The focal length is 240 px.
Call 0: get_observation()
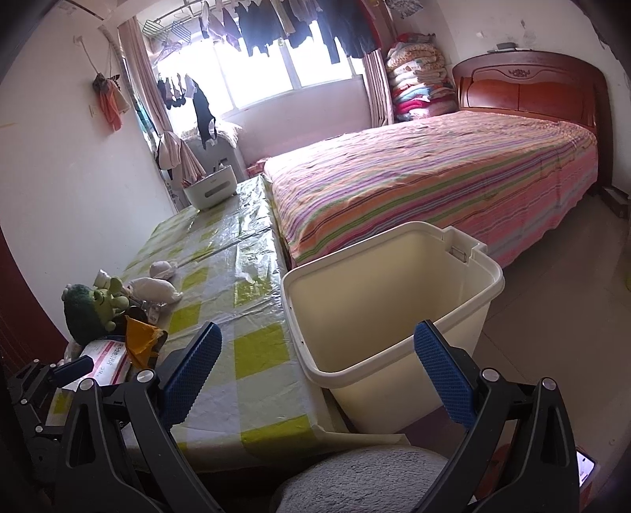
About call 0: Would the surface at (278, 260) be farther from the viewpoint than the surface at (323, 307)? yes
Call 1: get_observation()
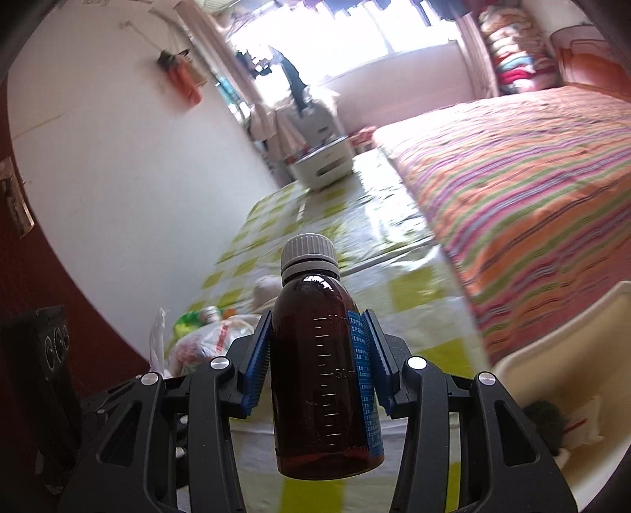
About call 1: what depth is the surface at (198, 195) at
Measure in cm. 94.1
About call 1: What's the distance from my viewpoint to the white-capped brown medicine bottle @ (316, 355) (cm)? 8.6
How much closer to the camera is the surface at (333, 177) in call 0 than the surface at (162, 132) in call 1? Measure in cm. 17.7
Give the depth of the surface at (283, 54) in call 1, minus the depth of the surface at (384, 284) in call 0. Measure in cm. 106.0
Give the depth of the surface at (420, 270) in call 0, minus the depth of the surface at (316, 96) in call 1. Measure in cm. -139.3
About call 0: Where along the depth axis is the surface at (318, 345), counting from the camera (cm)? 31.7
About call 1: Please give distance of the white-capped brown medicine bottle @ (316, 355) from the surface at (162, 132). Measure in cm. 113.1
